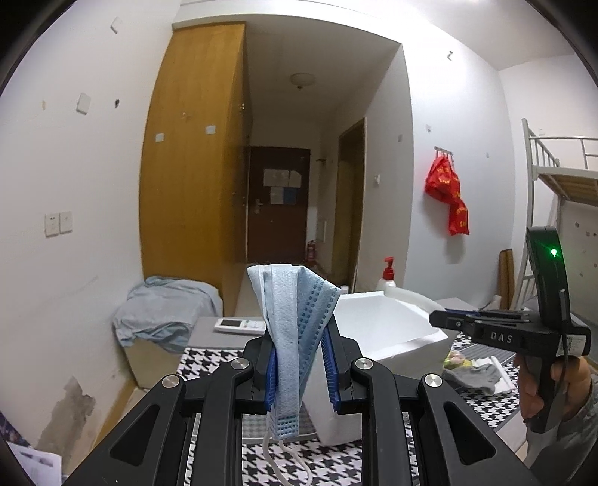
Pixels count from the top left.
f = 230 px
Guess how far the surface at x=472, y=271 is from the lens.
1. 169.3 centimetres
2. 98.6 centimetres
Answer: 1
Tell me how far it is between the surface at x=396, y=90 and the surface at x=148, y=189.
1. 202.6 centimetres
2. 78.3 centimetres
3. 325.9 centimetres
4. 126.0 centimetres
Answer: 1
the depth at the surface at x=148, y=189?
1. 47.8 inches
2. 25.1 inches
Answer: 1
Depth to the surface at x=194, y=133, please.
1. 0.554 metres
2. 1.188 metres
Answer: 2
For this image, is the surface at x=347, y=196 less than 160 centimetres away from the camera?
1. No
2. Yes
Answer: 1
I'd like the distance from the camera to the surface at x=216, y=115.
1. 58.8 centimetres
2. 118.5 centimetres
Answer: 2
